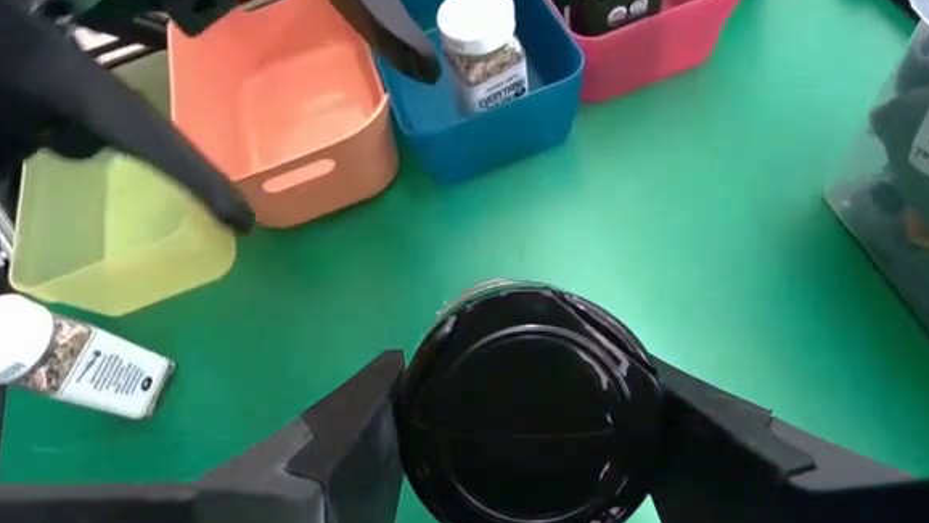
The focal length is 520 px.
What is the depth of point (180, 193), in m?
0.43
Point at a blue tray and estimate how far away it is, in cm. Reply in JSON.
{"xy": [463, 145], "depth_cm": 34.5}
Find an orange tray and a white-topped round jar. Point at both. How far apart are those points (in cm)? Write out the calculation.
Orange tray: pixel (280, 103), depth: about 45.5 cm
White-topped round jar: pixel (23, 346), depth: about 26.2 cm
Gap across the image: about 20.0 cm
Depth gap = 45.5 - 26.2 = 19.3 cm
Straight-line distance = sqrt(gap across the image^2 + depth gap^2) = sqrt(20.0^2 + 19.3^2) = 27.8 cm
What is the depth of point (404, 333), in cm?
34.4
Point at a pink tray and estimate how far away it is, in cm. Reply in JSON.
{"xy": [638, 55], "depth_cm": 36.4}
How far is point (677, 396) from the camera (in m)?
0.08
